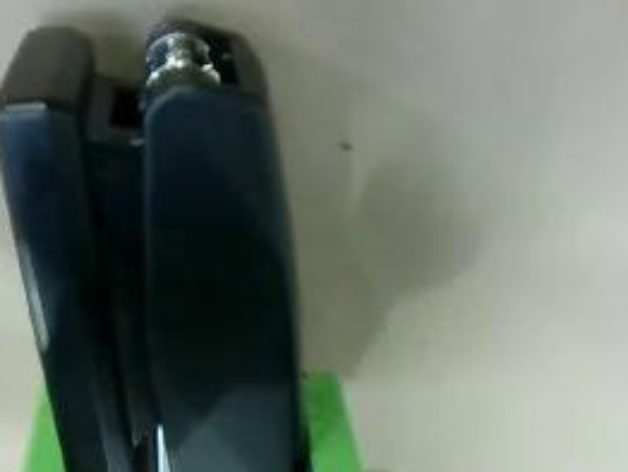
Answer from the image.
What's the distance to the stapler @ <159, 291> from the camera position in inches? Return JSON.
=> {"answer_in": 4.1}
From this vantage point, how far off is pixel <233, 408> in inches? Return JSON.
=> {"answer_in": 4.5}
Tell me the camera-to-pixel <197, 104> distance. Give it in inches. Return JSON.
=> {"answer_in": 3.8}
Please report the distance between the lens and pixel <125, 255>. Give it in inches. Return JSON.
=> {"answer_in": 4.1}
